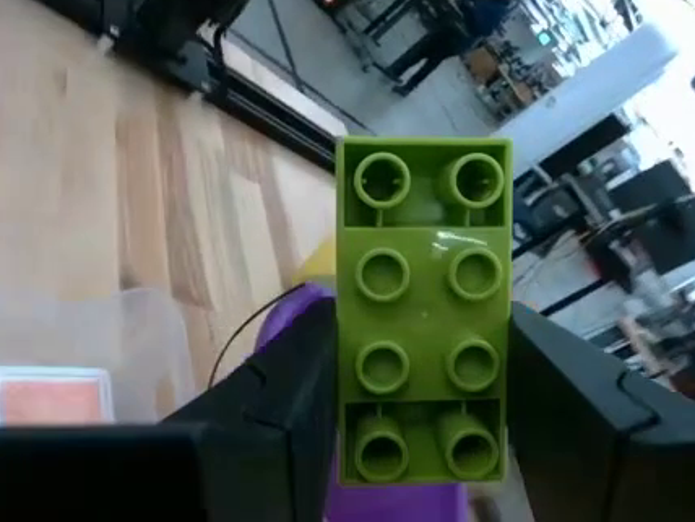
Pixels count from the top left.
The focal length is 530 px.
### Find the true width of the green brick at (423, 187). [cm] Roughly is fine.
3 cm.

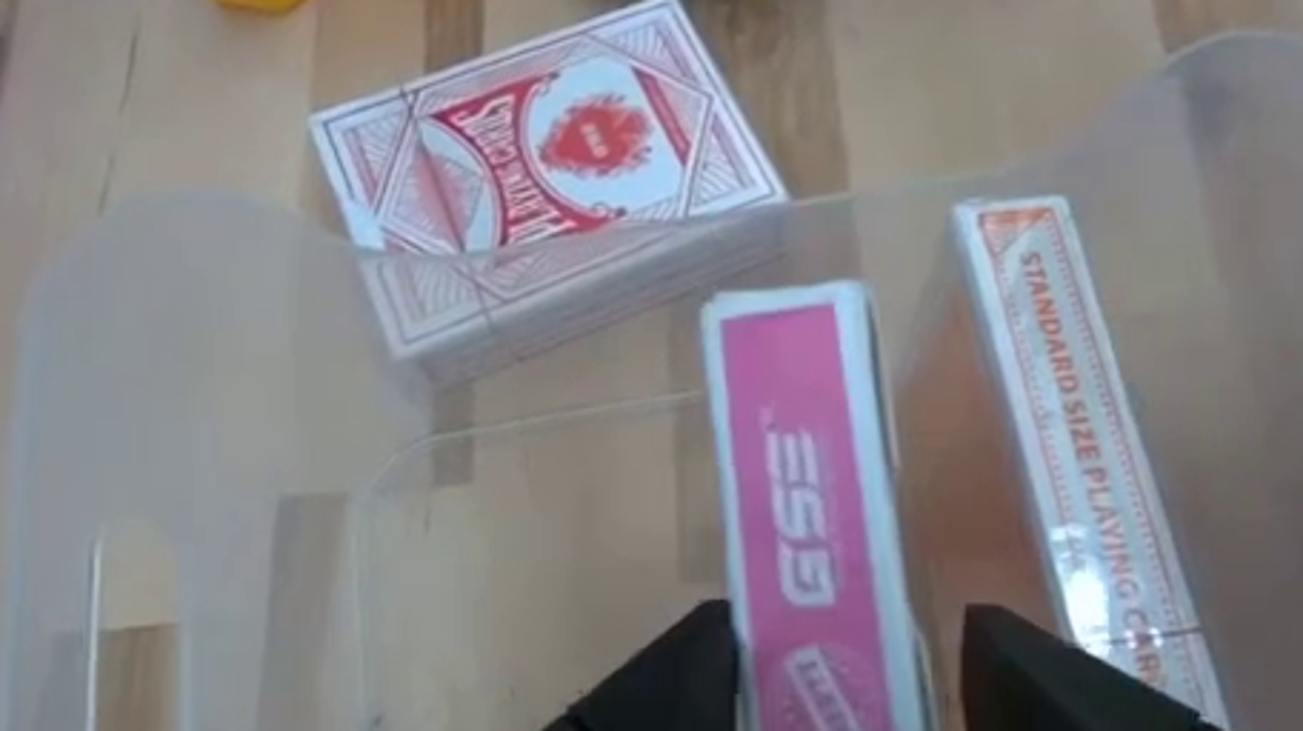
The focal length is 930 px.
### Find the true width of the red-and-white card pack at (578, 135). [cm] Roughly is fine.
8 cm.

